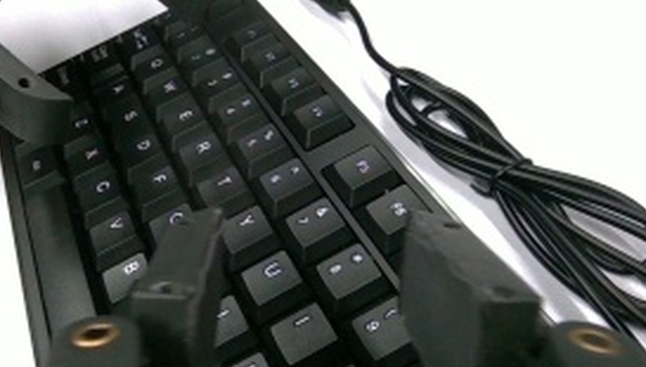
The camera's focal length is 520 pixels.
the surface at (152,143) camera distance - 0.184 metres.
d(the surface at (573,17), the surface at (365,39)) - 0.087 metres.
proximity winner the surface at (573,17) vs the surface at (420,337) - The surface at (420,337).
